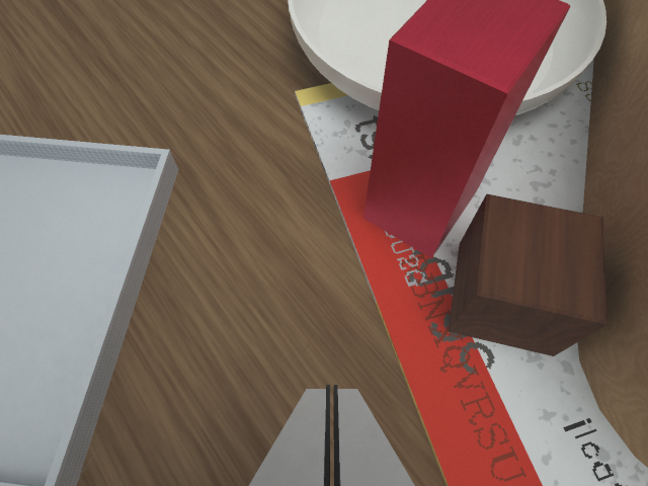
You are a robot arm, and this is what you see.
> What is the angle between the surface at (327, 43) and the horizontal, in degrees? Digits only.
0
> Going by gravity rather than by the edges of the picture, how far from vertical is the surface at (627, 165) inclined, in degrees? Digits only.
0
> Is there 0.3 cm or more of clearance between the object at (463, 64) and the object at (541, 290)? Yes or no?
Yes.
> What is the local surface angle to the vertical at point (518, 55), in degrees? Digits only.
90
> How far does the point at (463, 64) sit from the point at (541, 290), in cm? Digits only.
6.4
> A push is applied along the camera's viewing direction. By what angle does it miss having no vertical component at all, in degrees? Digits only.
62
